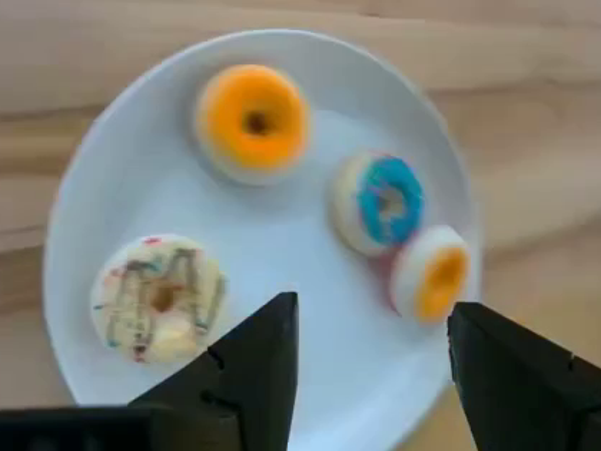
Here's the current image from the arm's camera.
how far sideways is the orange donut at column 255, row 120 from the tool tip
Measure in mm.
left 43 mm
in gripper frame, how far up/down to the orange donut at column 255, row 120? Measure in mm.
up 35 mm
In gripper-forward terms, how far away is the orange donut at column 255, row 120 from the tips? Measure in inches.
3.6 in
